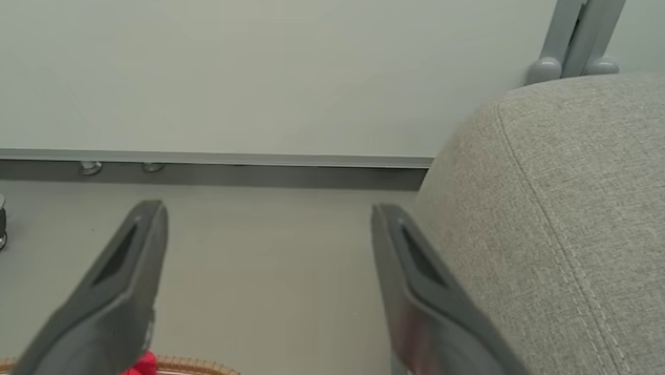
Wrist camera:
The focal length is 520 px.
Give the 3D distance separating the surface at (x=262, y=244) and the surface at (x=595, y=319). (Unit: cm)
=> About 51.9 centimetres
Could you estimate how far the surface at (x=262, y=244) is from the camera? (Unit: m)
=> About 0.731 metres
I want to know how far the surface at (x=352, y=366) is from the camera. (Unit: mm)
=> About 592 millimetres
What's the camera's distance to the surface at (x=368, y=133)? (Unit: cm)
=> About 75.2 centimetres
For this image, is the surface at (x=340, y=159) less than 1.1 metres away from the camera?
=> Yes
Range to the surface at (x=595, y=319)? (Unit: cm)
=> About 26.2 centimetres
